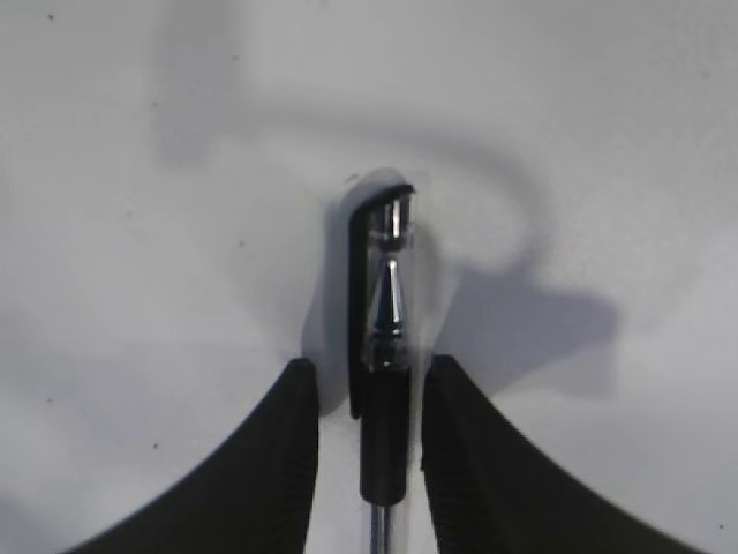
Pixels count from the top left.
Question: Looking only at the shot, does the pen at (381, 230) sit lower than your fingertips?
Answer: No.

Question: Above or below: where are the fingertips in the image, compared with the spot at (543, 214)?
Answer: In the image, the fingertips are below the spot at (543, 214).

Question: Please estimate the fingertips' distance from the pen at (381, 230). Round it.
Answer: Estimated at 0.03 meters.

